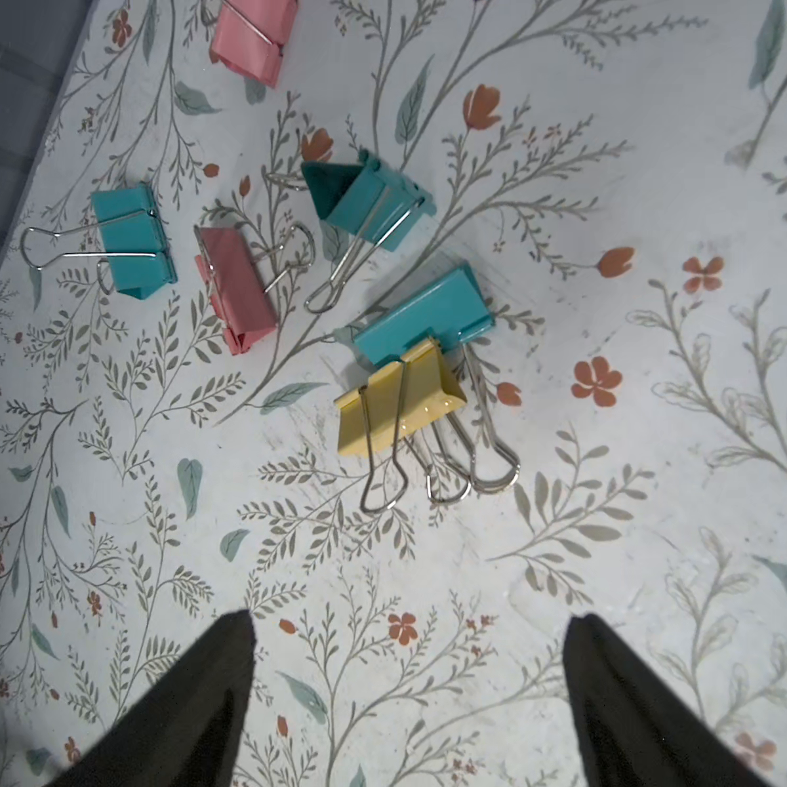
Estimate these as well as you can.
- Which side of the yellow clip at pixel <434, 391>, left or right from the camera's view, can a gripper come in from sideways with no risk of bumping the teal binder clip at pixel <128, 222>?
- right
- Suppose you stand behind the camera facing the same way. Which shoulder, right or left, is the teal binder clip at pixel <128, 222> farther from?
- right
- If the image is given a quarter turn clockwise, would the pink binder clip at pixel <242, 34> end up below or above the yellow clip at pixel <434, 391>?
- above
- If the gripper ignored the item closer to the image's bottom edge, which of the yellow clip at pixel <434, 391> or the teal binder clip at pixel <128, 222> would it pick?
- the teal binder clip
